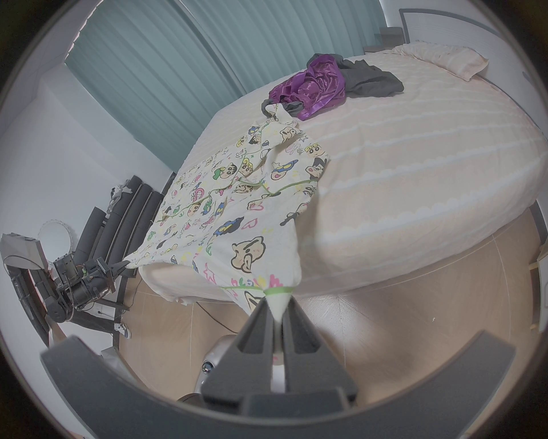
How far from the surface at (376, 269) is the surface at (381, 183)?
Answer:
It comes to 13.4 cm.
Can you estimate how far the surface at (396, 286) is from the surface at (173, 215)?
Answer:
That's roughly 82.3 cm.
From this vantage point, how far off is the surface at (354, 195)?
Answer:
Close to 20.2 cm.
does the surface at (396, 286) sit further than 30 cm away from the lens
Answer:
yep
